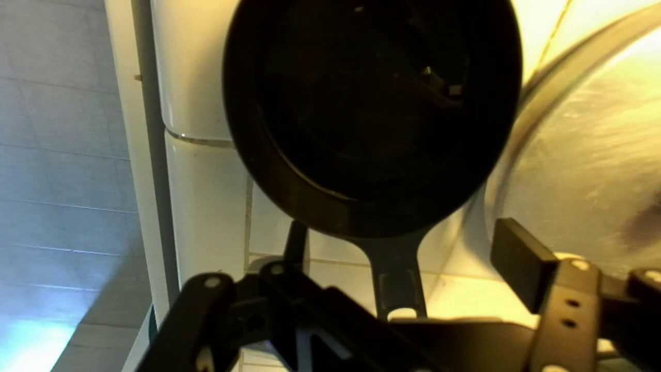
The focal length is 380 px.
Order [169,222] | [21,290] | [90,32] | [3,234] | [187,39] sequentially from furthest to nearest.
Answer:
[21,290]
[3,234]
[90,32]
[169,222]
[187,39]

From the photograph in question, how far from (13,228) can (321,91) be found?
67.30 inches

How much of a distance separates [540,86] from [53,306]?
2048 millimetres

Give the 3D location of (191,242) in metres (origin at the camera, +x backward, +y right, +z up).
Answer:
(-0.201, -0.076, -0.029)

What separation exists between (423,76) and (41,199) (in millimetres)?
1568

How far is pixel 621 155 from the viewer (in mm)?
152

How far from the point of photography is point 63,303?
64.02 inches

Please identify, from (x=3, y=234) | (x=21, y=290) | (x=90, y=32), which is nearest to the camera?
(x=90, y=32)

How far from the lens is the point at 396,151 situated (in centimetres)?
15.6

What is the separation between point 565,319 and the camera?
0.285ft

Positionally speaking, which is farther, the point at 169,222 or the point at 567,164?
the point at 169,222

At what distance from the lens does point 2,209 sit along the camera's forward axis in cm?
133.1

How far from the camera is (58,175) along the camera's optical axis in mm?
1254

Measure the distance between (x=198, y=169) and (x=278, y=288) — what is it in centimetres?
8.9

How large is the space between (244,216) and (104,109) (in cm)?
115.5

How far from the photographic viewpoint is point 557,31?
147 mm

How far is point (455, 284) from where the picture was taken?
226 mm

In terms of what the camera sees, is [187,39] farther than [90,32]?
No

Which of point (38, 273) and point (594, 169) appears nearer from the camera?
point (594, 169)

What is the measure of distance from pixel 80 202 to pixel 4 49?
522 millimetres

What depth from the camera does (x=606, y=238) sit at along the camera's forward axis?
175mm

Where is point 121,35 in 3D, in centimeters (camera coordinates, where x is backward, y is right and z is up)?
(-19.1, -10.7, 7.7)

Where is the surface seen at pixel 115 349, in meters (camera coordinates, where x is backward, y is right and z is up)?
(-1.668, -0.963, -0.708)
